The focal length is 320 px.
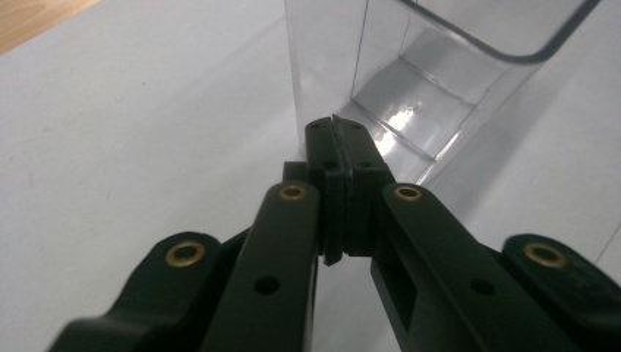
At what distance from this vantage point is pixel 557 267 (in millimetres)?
61

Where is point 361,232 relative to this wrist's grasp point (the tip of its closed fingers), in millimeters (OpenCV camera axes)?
(10, 21, -16)

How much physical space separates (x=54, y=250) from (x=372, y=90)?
0.562ft

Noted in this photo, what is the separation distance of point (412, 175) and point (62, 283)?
0.162m

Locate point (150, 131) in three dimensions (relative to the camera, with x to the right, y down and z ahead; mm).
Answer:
(-83, -23, 164)

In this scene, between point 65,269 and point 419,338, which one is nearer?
point 419,338

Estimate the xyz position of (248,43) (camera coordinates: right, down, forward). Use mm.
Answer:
(-37, -79, 188)

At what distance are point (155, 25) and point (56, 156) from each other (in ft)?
0.317

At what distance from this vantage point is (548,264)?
2.42 inches

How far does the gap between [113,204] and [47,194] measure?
34mm

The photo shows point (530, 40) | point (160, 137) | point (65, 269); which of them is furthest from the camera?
point (530, 40)

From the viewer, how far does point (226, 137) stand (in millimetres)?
162

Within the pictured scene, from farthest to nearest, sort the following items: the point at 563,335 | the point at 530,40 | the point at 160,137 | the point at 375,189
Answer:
1. the point at 530,40
2. the point at 160,137
3. the point at 375,189
4. the point at 563,335

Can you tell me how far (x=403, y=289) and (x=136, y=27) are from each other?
0.697ft

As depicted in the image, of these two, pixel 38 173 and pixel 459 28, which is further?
pixel 459 28

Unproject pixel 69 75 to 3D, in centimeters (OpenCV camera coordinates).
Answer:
(-13.8, -5.8, 18.0)

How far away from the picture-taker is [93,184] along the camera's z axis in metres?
0.152

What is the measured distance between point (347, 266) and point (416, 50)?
13.1 cm

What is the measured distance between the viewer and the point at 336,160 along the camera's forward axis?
0.095m

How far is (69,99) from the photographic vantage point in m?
0.173

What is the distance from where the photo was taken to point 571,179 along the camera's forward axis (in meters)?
0.148

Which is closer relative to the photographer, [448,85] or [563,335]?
[563,335]

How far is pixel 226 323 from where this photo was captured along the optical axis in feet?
0.157

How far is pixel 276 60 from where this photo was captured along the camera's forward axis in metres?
0.183

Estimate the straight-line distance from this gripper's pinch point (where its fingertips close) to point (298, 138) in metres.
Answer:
0.056

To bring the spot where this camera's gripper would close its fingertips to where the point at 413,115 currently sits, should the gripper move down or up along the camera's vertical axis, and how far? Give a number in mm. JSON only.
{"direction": "up", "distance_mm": 27}

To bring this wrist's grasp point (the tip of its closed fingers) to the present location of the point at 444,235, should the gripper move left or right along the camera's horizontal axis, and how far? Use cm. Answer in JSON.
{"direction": "right", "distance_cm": 2.4}
